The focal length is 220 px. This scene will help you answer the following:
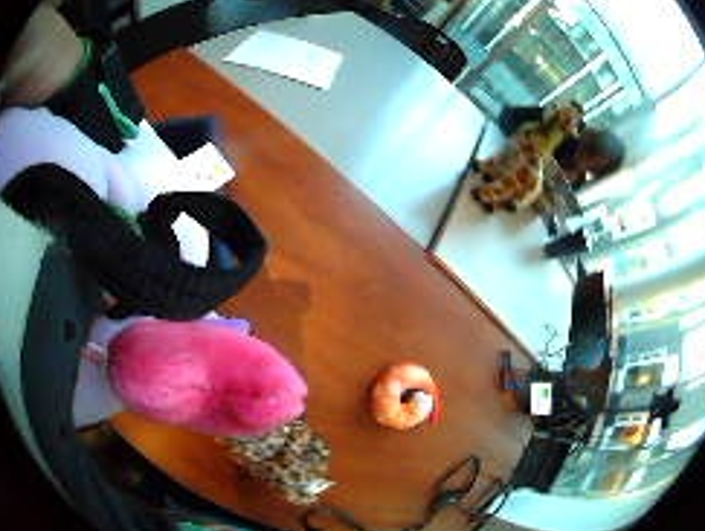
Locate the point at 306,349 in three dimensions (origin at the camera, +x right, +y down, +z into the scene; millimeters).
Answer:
(-70, 129, 322)

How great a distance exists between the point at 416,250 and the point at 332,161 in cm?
24.7

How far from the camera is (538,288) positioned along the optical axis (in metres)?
0.600

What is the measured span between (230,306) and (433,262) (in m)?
0.383

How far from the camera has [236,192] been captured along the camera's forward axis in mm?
316

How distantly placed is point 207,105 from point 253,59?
0.179m

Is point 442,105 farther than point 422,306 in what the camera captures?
Yes

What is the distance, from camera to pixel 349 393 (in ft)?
1.095

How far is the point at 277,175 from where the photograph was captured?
34.6 cm

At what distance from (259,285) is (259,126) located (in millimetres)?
296

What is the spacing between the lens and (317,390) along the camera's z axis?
31.7cm

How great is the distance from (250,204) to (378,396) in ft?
1.215

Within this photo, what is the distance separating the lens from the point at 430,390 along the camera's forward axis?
14.01 inches

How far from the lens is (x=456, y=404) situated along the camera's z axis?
16.23 inches

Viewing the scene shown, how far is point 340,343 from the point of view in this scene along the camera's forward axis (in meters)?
0.344

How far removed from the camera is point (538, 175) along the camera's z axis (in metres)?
0.381

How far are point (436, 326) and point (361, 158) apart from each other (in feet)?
1.245

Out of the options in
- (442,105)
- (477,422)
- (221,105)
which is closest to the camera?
(221,105)

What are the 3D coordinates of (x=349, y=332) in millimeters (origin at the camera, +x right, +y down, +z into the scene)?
(-5, 109, 353)

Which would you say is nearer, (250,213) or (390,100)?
(250,213)

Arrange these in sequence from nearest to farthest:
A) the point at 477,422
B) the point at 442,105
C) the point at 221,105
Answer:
the point at 221,105 → the point at 477,422 → the point at 442,105

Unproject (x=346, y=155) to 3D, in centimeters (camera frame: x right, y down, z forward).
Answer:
(-1.3, -22.1, 40.5)

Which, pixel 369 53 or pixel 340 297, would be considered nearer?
pixel 340 297
